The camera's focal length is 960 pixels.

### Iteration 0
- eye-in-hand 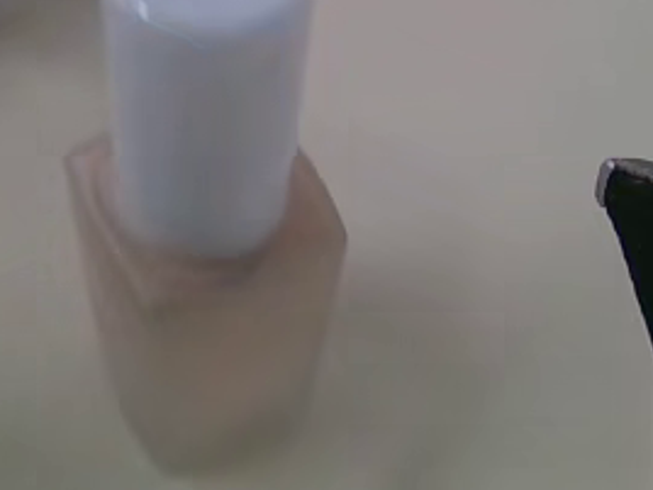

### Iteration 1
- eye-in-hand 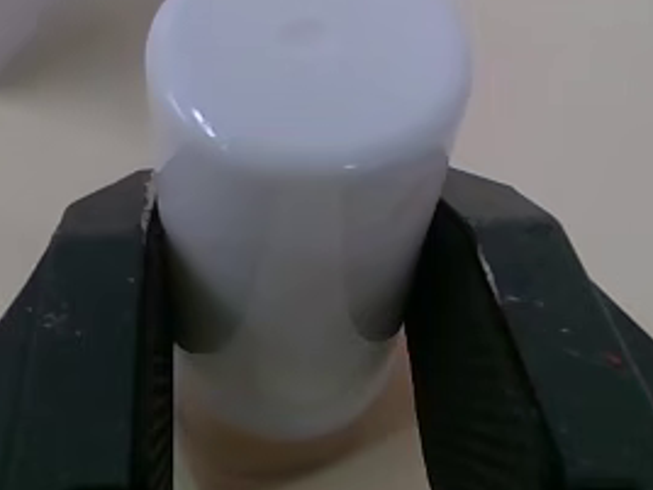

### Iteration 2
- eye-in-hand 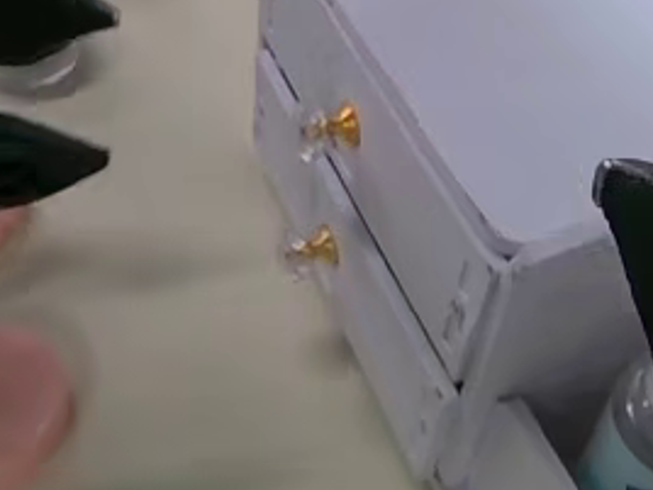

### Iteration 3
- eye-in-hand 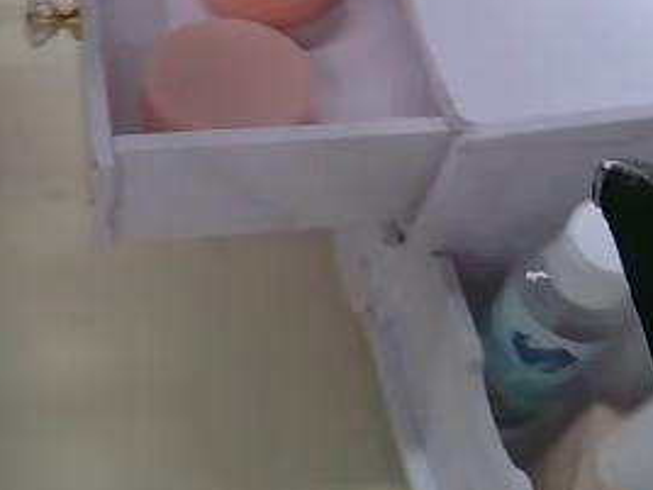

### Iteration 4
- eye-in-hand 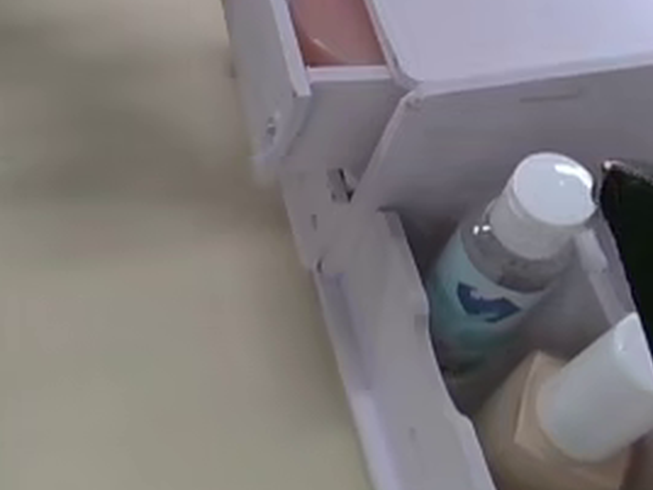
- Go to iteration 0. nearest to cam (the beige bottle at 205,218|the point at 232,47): the point at 232,47
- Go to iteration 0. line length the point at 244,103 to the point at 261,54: 0.3 inches
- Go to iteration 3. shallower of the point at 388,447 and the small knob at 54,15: the small knob at 54,15
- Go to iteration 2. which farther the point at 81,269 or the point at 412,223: the point at 81,269
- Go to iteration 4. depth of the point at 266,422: 13.3 inches
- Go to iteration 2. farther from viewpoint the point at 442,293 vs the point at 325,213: the point at 325,213
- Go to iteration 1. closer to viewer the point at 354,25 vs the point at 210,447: the point at 354,25
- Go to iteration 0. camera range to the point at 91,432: 7.1 inches
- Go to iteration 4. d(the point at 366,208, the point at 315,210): 1.1 inches
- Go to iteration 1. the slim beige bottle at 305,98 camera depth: 2.8 inches
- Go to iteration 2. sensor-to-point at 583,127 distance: 9.7 inches
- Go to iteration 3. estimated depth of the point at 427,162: 11.0 inches
